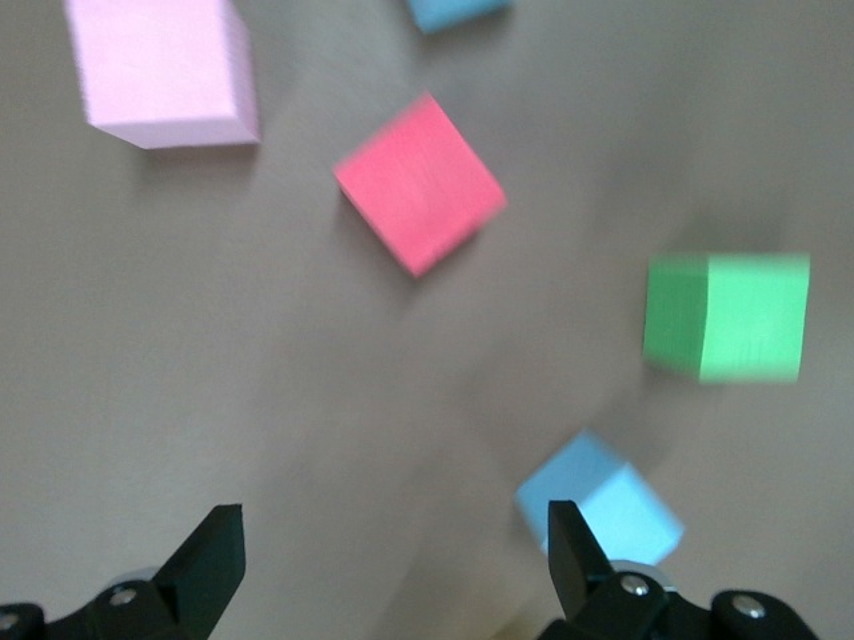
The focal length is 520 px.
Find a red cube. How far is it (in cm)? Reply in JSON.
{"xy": [420, 182], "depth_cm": 24.7}
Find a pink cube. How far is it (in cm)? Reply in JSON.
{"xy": [164, 68], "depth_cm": 22.8}
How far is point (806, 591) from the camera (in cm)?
38.4
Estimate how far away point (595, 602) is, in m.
0.099
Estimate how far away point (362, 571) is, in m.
0.336
